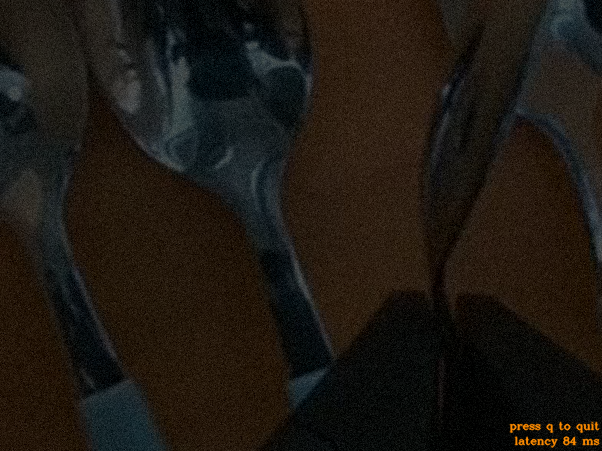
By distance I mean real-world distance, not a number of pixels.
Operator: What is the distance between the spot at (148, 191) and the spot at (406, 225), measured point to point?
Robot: 3.8 cm
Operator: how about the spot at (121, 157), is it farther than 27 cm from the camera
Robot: No
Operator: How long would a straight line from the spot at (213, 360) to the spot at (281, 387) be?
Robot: 1.0 cm
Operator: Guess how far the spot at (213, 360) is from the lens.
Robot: 13.7 cm
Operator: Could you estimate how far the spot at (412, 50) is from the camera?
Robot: 14.3 cm
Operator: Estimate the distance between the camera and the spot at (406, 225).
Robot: 14.5 cm
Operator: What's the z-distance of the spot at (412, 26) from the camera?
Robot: 14.3 cm
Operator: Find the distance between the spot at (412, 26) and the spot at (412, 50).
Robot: 0.4 cm
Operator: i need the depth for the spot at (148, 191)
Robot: 13.3 cm
